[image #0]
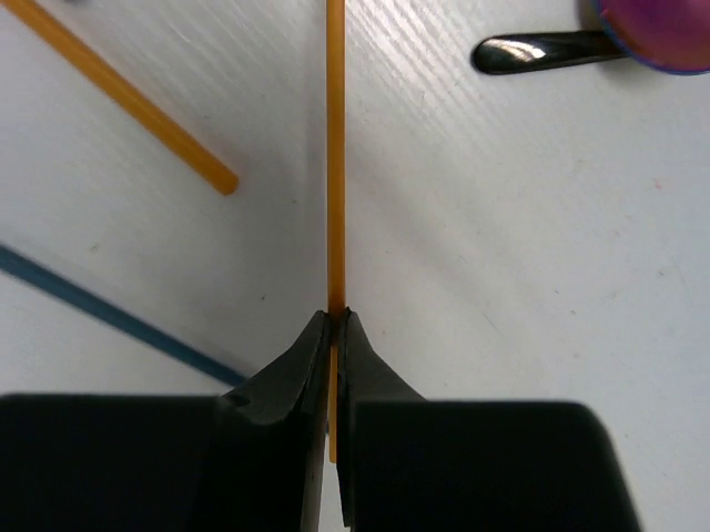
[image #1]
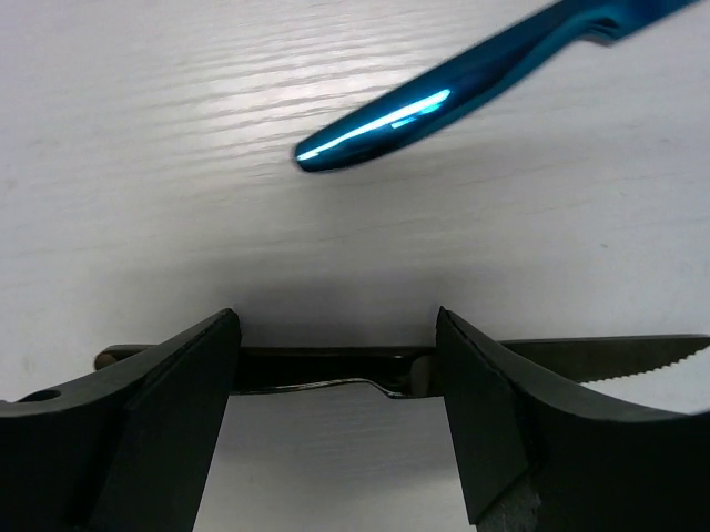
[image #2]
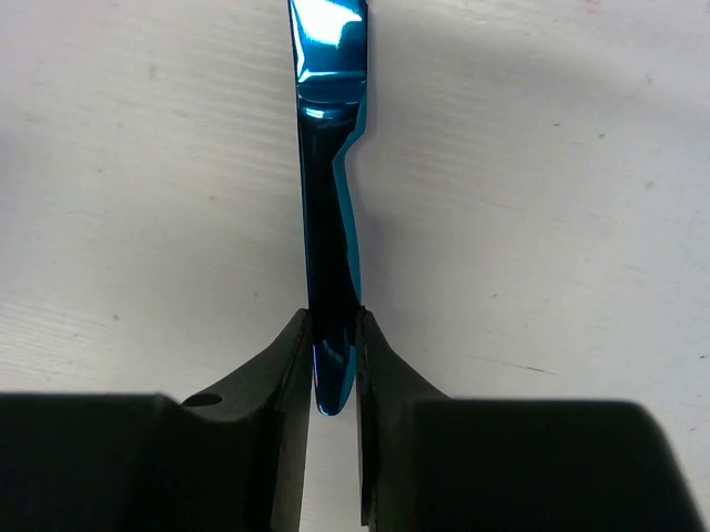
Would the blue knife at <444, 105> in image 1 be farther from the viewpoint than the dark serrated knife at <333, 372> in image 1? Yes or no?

no

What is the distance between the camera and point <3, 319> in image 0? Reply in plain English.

The photo places point <3, 319> in image 0 at a depth of 161mm.

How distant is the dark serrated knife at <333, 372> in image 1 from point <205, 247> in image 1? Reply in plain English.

Between point <205, 247> in image 1 and the dark serrated knife at <333, 372> in image 1, the distance is 61mm.

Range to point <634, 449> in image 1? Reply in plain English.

Looking through the camera, point <634, 449> in image 1 is about 47mm away.

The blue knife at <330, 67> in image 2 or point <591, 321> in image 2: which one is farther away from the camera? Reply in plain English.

Comparing the blue knife at <330, 67> in image 2 with point <591, 321> in image 2, the object at greater depth is point <591, 321> in image 2.

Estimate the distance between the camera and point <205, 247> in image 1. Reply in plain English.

The camera sees point <205, 247> in image 1 at a depth of 142mm.

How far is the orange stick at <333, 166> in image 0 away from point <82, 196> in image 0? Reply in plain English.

Point <82, 196> in image 0 lies at a distance from the orange stick at <333, 166> in image 0 of about 83mm.

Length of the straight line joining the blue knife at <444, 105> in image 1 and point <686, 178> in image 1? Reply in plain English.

In the real scene, the blue knife at <444, 105> in image 1 and point <686, 178> in image 1 are separated by 85mm, point to point.

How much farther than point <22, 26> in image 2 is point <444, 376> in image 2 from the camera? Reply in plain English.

Along the optical axis, point <444, 376> in image 2 is offset behind point <22, 26> in image 2 by 58mm.

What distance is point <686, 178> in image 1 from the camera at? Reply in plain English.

Point <686, 178> in image 1 is at a depth of 141mm.

